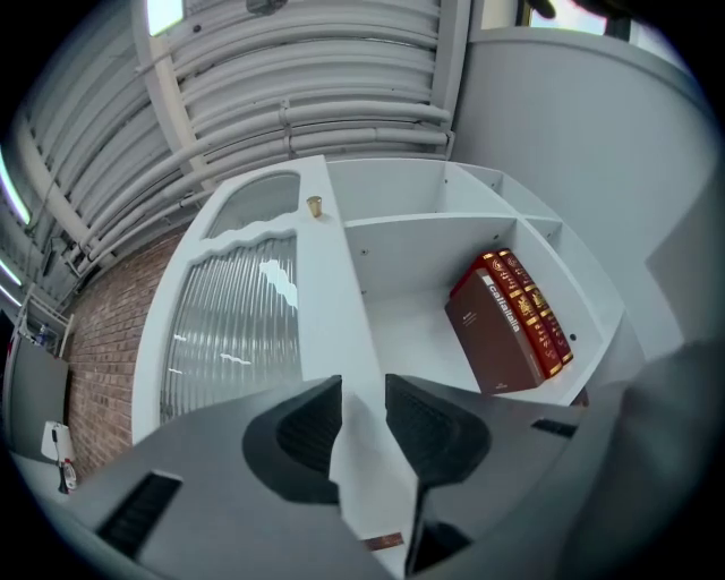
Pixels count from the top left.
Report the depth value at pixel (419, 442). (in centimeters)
6.4 centimeters or so.
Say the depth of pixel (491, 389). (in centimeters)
Close to 29.1 centimeters.
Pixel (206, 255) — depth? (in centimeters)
The depth is 18.0 centimeters.
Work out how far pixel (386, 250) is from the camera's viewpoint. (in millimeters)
It's 298 millimeters away.
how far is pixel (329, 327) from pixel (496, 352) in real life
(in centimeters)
Roughly 33.7 centimeters in a straight line.
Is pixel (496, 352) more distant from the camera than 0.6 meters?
No
